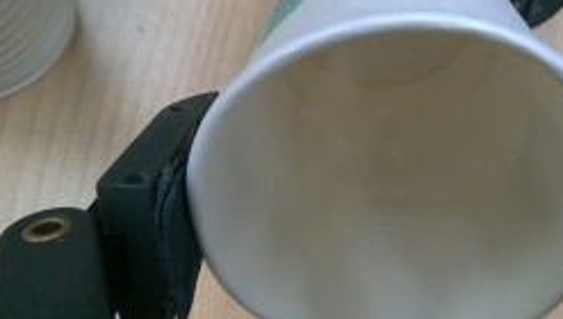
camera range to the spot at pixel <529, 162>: 9.1 cm
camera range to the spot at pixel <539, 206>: 8.8 cm
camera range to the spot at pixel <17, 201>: 18.0 cm
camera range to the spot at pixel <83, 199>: 18.2 cm
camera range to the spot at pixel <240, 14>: 20.4 cm
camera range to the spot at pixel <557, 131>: 8.2 cm
